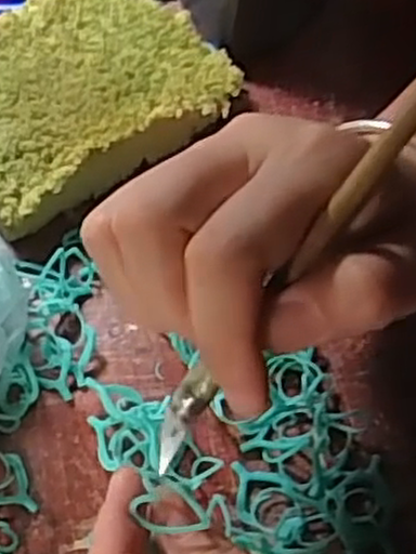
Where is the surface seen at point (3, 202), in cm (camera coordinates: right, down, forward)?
(-9.1, -3.3, 35.2)

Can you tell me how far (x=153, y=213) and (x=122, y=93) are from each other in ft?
0.591

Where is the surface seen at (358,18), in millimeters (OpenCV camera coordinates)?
(77, -133, 454)

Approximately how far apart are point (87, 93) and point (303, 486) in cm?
20.0

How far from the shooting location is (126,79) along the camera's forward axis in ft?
1.233

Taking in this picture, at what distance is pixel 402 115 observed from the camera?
0.201 meters

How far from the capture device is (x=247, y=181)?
218 mm

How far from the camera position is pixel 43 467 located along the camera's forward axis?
33.1 cm

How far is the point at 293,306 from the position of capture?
0.688ft

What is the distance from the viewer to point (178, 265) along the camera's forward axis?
20.8 cm

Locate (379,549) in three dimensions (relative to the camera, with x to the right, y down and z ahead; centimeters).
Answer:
(7.1, 11.3, 32.2)

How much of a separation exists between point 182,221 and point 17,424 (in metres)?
0.169

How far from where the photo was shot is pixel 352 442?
1.146ft

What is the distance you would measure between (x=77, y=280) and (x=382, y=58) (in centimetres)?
20.8

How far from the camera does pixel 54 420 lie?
34.1 cm

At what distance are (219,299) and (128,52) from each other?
22.1 cm

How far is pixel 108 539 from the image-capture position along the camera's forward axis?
0.731 feet

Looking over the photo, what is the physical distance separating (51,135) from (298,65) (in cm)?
14.5
